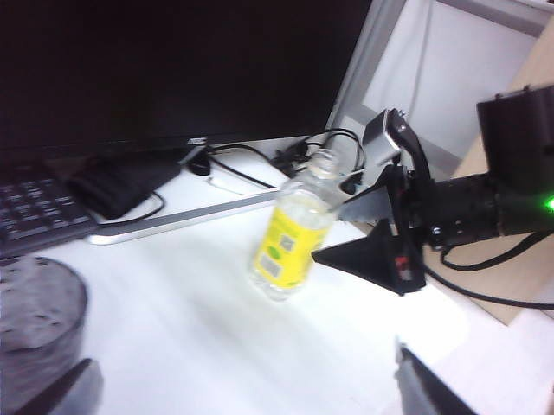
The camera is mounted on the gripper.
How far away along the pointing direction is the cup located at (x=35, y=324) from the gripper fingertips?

roughly 14.7 centimetres

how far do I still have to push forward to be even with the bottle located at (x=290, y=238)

roughly 24.2 centimetres

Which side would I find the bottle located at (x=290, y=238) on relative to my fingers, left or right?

right

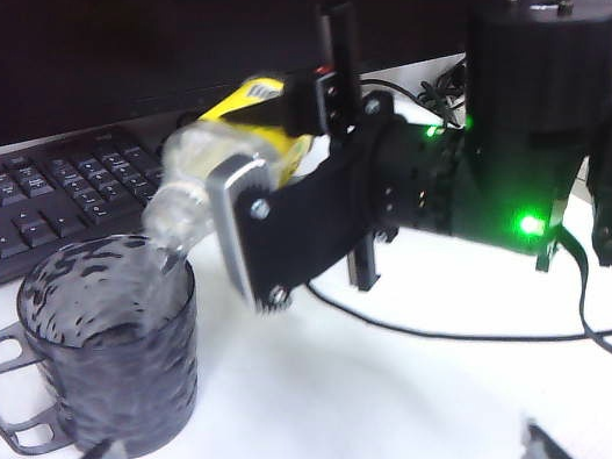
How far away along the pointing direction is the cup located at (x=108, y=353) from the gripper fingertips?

roughly 11.1 centimetres

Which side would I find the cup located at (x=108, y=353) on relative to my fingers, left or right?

left

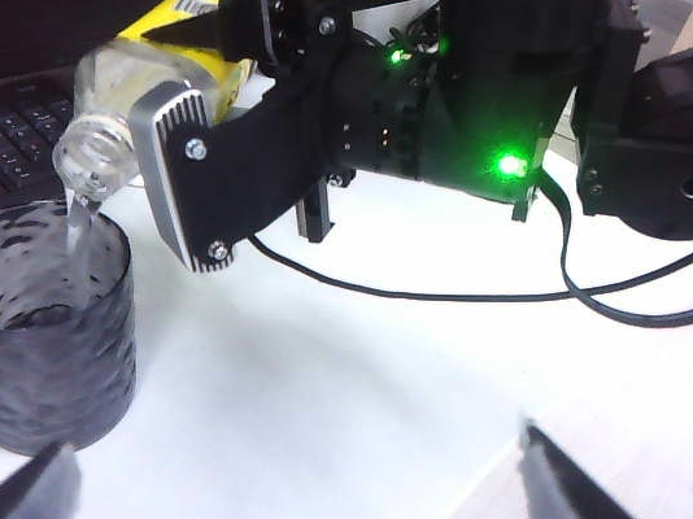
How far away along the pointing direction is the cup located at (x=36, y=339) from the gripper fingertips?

roughly 11.0 centimetres

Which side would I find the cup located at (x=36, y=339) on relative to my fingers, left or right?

left

